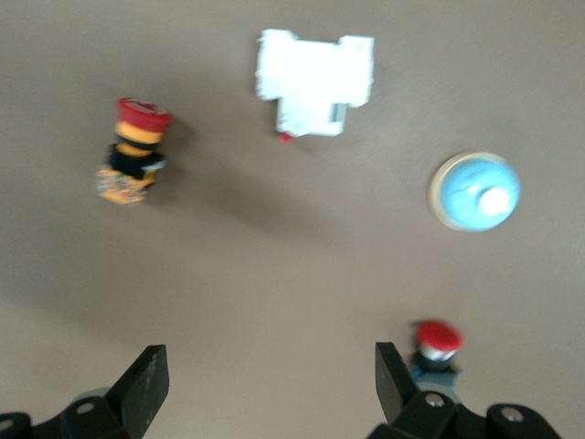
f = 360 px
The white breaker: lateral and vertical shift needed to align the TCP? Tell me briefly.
Move 1.0 in right and 5.8 in up to align with the white breaker.
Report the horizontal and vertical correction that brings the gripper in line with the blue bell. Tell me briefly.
Jog 5.9 in right and 2.7 in up.
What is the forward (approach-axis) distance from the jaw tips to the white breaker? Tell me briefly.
Around 3.9 in to go.
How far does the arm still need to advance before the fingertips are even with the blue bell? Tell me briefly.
The blue bell: 4.4 in.
